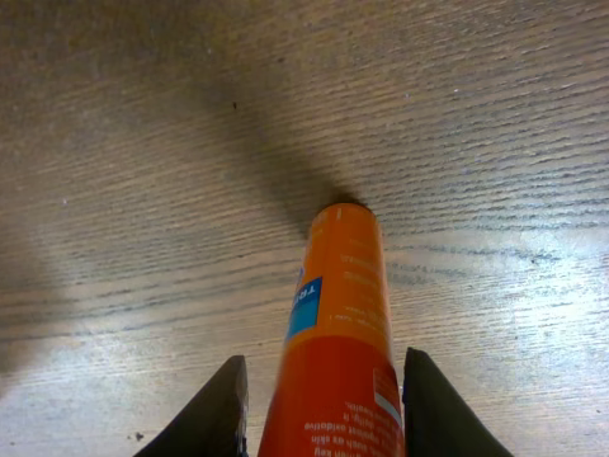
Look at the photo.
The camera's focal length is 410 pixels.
| viewer distance to the spot at pixel <533, 246> (inches) | 6 |
| depth reading for the spot at pixel <138, 437> (inches) | 9 |
| the spot at pixel <434, 84> camera distance (inches) | 5 |
| nearer item, the spot at pixel <367, 123> vs the spot at pixel <198, 215> | spot at pixel <367, 123> |
| viewer distance to the spot at pixel <373, 222> (inches) | 6 |
| the spot at pixel <322, 150> depth estimate (inches) | 6 |
